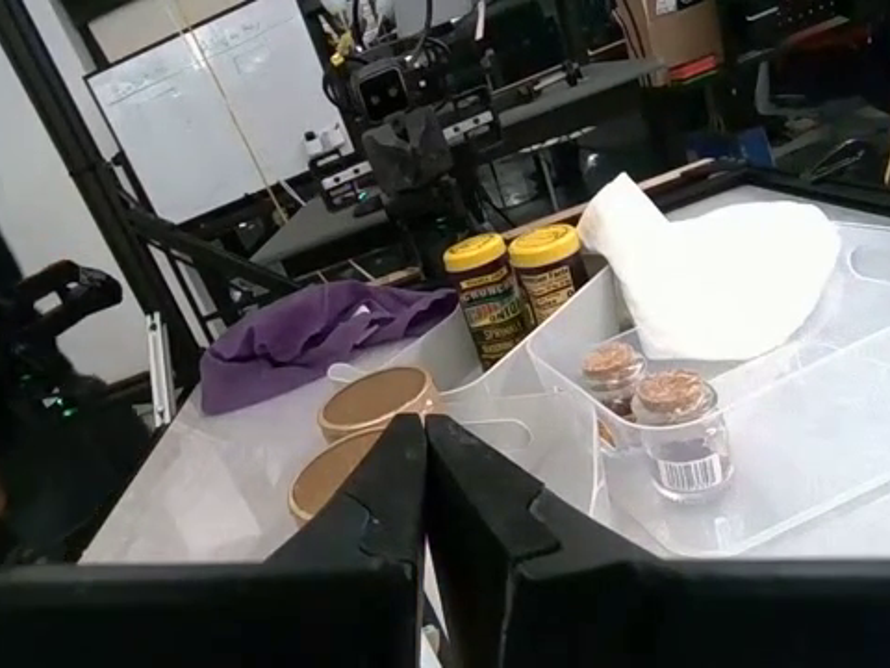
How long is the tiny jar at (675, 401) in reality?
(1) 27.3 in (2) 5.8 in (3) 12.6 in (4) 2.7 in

4

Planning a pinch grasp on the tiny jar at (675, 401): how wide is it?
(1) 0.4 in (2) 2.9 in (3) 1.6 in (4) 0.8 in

3

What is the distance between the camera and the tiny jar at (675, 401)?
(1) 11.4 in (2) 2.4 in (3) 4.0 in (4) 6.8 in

1

